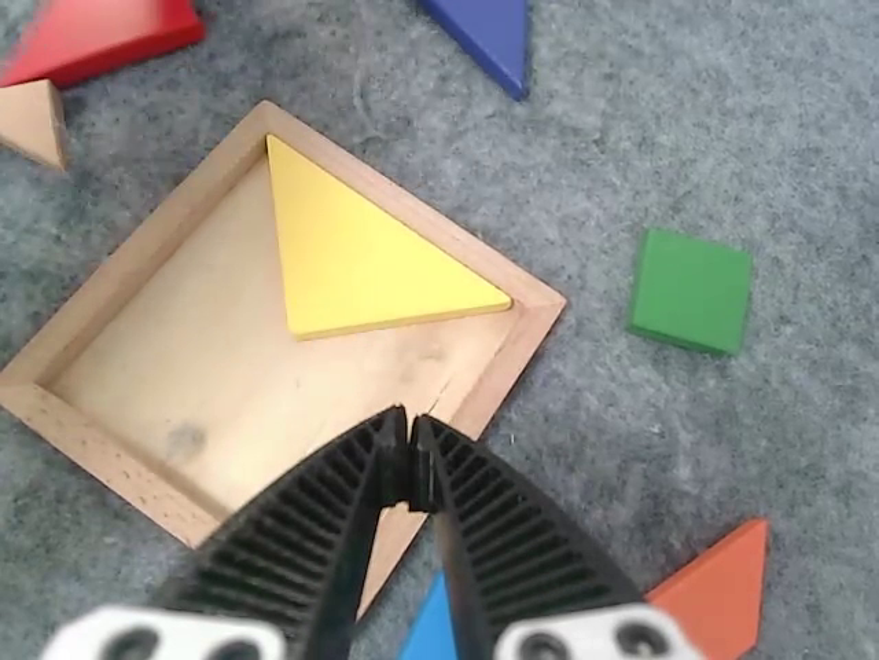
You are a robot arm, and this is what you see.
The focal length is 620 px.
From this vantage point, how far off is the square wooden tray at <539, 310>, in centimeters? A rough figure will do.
20 centimeters
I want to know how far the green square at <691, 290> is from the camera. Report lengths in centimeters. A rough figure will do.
20 centimeters
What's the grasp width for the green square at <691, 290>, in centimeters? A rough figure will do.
4 centimeters
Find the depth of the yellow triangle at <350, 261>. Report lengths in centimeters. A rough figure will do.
19 centimeters
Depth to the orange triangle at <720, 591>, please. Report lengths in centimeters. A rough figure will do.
18 centimeters
